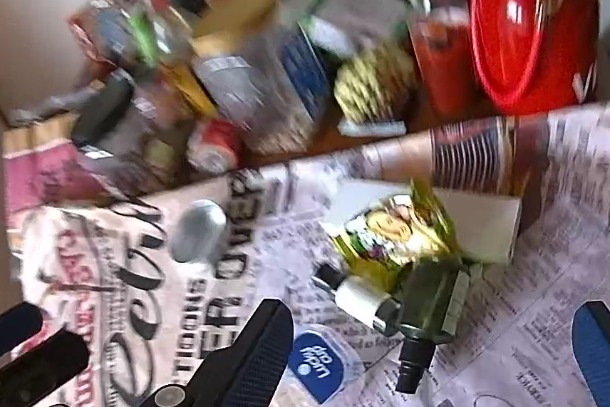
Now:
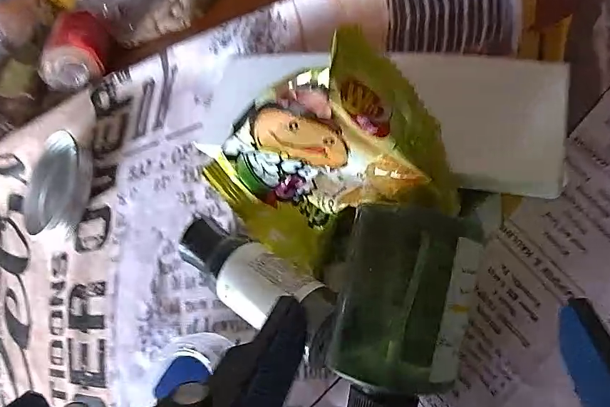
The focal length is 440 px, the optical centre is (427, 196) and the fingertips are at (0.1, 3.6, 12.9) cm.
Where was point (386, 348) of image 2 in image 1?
[422, 321]
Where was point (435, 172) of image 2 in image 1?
[452, 248]
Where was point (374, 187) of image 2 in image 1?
[423, 253]
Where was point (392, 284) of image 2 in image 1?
[427, 296]
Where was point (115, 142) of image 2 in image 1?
[249, 215]
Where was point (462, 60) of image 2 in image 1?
[468, 195]
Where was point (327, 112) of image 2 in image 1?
[407, 216]
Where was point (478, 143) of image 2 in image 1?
[472, 235]
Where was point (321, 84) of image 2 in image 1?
[406, 204]
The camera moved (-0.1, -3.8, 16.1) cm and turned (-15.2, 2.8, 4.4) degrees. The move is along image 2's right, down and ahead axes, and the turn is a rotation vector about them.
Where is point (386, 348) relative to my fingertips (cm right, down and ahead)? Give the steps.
In image 1: (422, 321)
Lens distortion: small
Without the rotation = (422, 321) rotated by (15.2, -2.8, -4.4) degrees = (406, 202)
Shift in y = 202 - 348 = -146 px
Pixels from centre = 202 - 196 = 6 px
Depth = (focal length · move down - pixels from centre · move ahead) / shift = (440 · (-3.8) - 6 · 16.1) / (-146) = (-1672 - 96.6) / (-146) = -1768.6 / (-146) = 12.1 cm
Right of the camera ≈ -1.2 cm
Down from the camera ≈ 4.4 cm
From the fingertips = (right, down, depth) - fingertips = (-1.2, 4.4, 12.1) - (0.1, 3.6, 12.9) = (-1.3, 0.8, -0.8) cm
Between the fingers? yes
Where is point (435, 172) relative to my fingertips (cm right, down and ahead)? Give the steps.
In image 1: (452, 248)
Lens distortion: small
Without the rotation = (452, 248) rotated by (15.2, -2.8, -4.4) degrees = (430, 129)
Shift in y = 129 - 172 = -43 px
Pixels from centre = 129 - 196 = -67 px
Depth = (focal length · move down - pixels from centre · move ahead) / shift = (440 · (-3.8) - (-67) · 16.1) / (-43) = (-1672 - (-1078.7)) / (-43) = -593.3 / (-43) = 13.8 cm
Right of the camera = (x - centre x) · depth / focal length = (435 - 427) · 13.8 / 440 = 0.3 cm
Down from the camera = (y - centre y) · depth / focal length = (172 - 196) · 13.8 / 440 = -0.8 cm
From the fingertips = (right, down, depth) - fingertips = (0.3, -0.8, 13.8) - (0.1, 3.6, 12.9) = (0.2, -4.4, 0.9) cm
Between the fingers? no
